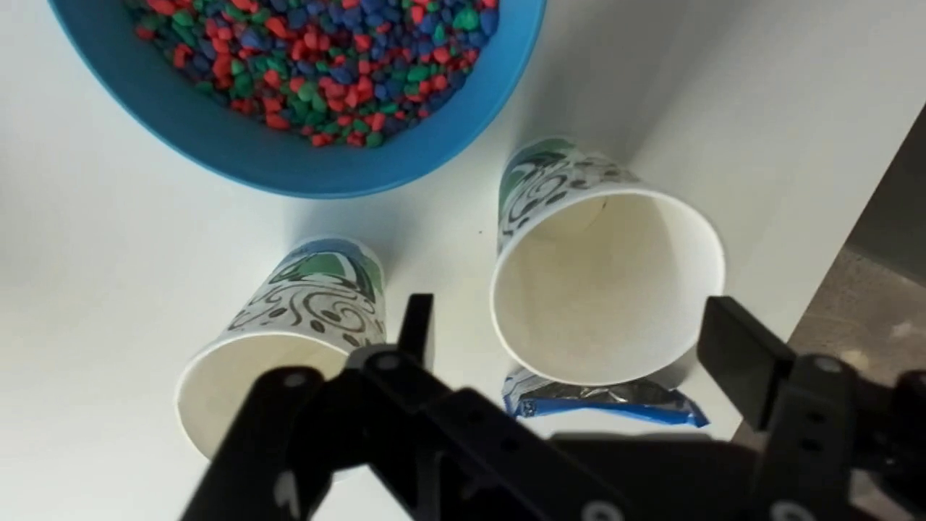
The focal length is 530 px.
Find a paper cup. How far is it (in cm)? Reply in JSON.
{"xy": [604, 268], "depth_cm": 26.8}
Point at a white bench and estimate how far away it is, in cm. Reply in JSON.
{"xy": [87, 239], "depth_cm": 29.7}
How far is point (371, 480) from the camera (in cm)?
40.9
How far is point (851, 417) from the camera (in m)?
0.09
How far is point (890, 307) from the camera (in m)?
1.31
